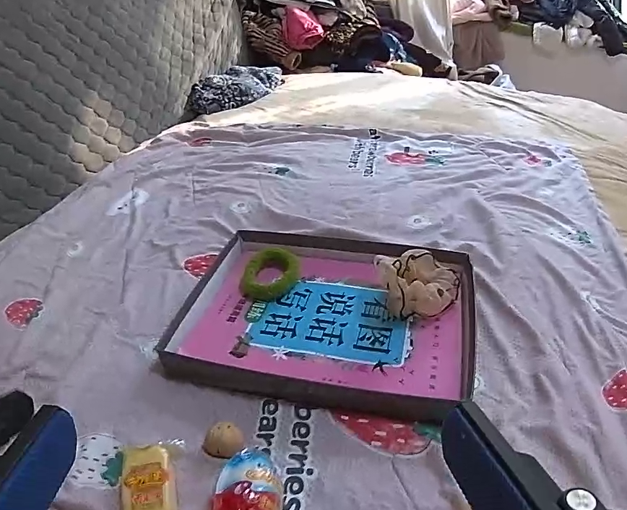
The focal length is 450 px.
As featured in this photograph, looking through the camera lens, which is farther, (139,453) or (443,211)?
(443,211)

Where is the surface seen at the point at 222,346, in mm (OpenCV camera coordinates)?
(-95, 97, 454)

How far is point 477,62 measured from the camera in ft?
7.933

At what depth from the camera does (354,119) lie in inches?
43.66

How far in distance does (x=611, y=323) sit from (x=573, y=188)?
0.371 meters

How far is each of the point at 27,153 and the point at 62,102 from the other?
0.531 feet

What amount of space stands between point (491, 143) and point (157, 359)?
813 mm

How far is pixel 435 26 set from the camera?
87.06 inches

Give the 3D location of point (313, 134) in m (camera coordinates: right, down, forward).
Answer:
(0.003, -0.265, 0.957)

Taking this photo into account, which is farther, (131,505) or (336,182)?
(336,182)

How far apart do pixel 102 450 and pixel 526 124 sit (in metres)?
1.233

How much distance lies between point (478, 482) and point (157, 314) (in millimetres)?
468

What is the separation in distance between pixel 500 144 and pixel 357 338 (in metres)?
0.667

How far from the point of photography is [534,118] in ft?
3.795

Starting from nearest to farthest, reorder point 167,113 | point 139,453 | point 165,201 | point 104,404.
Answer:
point 139,453 → point 104,404 → point 165,201 → point 167,113

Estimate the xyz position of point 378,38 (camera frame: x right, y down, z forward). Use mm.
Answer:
(315, -983, 1844)

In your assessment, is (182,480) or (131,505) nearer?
(131,505)

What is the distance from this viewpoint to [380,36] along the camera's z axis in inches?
72.64

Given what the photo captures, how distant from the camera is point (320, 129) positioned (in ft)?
3.248

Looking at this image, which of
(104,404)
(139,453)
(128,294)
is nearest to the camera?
(139,453)

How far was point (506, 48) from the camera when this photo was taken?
7.842 ft

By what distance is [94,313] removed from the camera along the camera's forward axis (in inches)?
19.55

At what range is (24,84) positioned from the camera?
0.735 m
